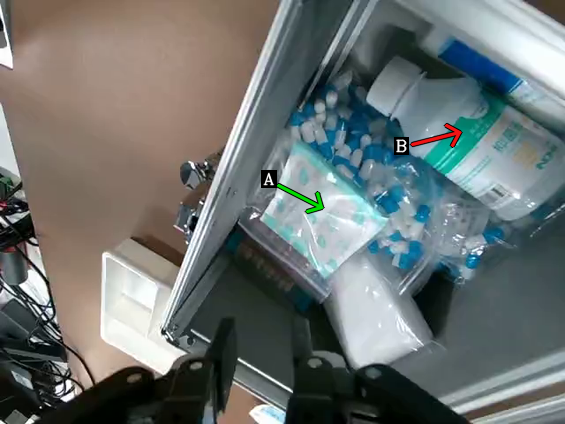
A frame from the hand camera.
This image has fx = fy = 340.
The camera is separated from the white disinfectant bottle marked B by 16 cm.
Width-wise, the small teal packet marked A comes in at 6 cm.
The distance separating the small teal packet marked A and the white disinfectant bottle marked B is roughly 8 cm.
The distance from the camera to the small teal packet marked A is 20 cm.
